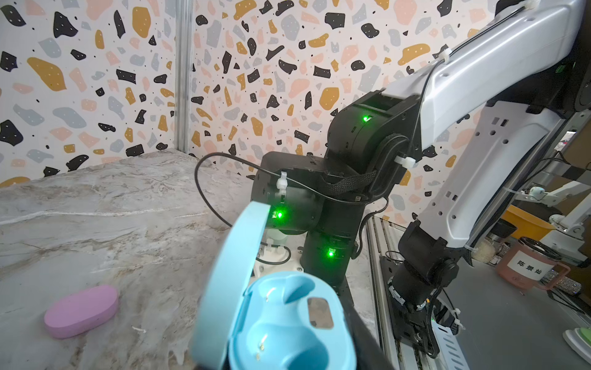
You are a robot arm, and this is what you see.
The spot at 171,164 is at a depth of 630 mm.
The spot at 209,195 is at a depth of 542 mm.
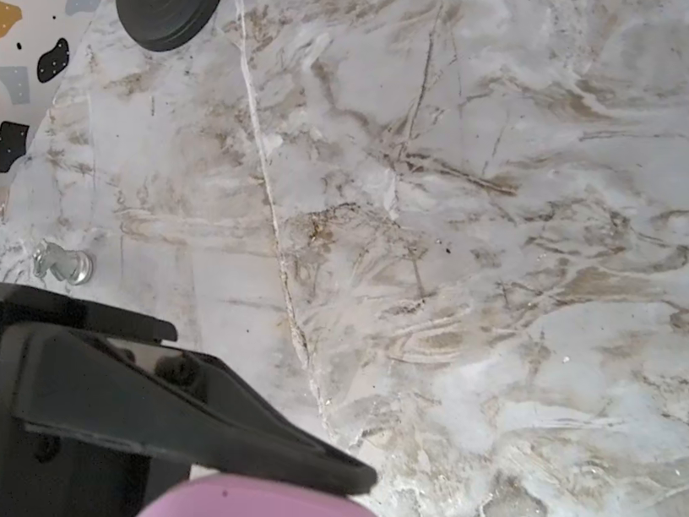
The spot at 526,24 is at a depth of 384 mm.
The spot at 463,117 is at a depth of 388 mm.
